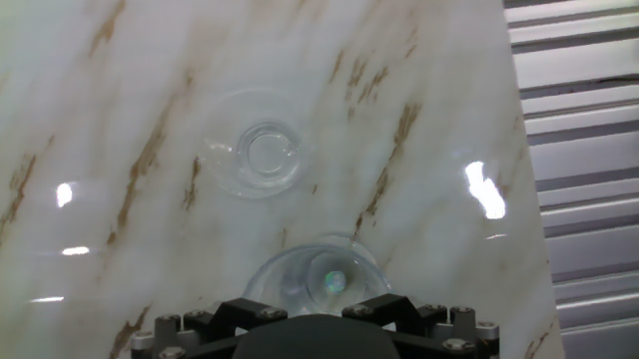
How far off is pixel <194, 294> from whoever took this picture? In inches, please.
roughly 14.6 inches
How far off is pixel <61, 97> from whoever took this picture? In inches, please.
roughly 14.8 inches
How far off is pixel <556, 190> from whoever took this picture? In inches, please.
roughly 15.1 inches
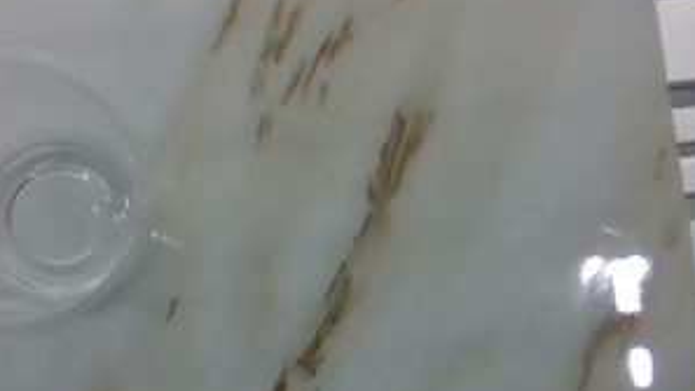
How far off is pixel <12, 104> from whoever took this picture? In inches, please.
roughly 14.8 inches
How far off is pixel <544, 52> from whoever took this picture? In inches, please.
roughly 15.1 inches
How far off is pixel <366, 256> from whoever took this picture? In inches, please.
roughly 14.7 inches
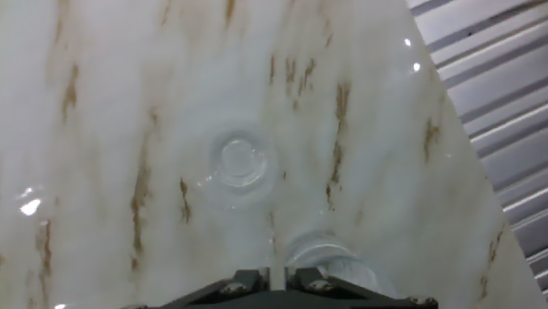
How far off is pixel <342, 254> from whoever took this picture? In inches, please.
roughly 17.6 inches
How far off is pixel <263, 4> from whoever took this picture? In inches, please.
roughly 17.3 inches
How far off is pixel <325, 144> from whoever took this picture? In inches, please.
roughly 17.7 inches
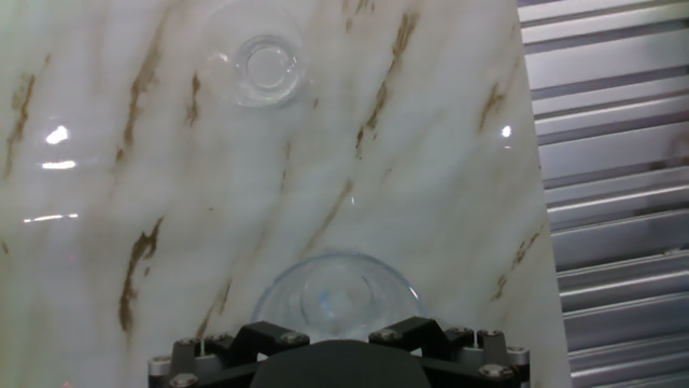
How far off is pixel <52, 368> from whoever took this picture? In inches, please.
roughly 17.1 inches
How far off is pixel <476, 163> from whoever took this picture? In inches, please.
roughly 16.8 inches
How far off is pixel <449, 190> from whoever took this picture? In inches, please.
roughly 16.9 inches
